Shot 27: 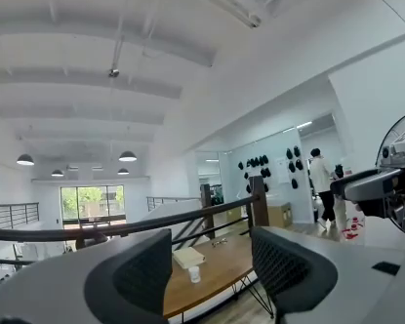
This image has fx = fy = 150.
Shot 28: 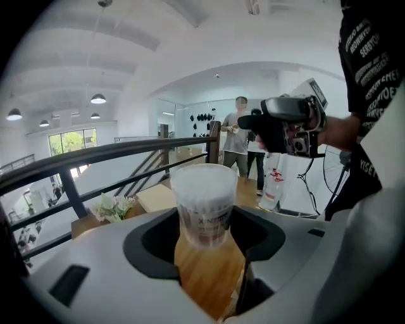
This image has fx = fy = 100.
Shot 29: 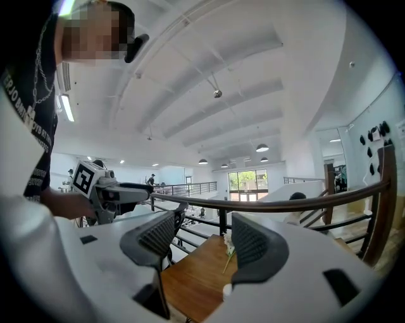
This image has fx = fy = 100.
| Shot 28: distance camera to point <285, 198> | 1.11m. |
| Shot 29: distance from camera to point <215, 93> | 1.64m. |
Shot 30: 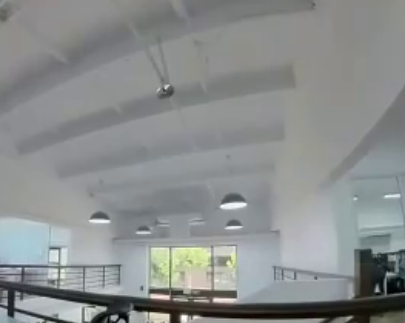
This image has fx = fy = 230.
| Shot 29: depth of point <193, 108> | 3.13m. |
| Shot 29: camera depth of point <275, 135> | 4.20m. |
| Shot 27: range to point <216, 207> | 1.48m. |
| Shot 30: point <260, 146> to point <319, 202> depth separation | 1.64m. |
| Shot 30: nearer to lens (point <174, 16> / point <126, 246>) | Point <174, 16>. |
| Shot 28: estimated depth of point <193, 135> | 3.98m. |
